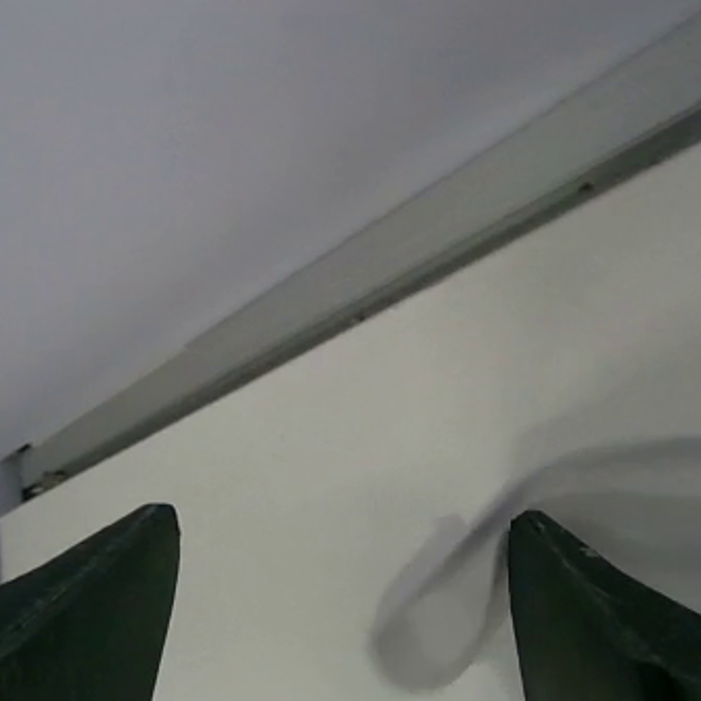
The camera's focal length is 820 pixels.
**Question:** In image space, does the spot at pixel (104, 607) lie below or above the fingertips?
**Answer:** Below

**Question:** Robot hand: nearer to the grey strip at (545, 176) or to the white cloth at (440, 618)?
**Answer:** The white cloth

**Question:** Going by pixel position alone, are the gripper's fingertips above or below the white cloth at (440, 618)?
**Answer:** Above

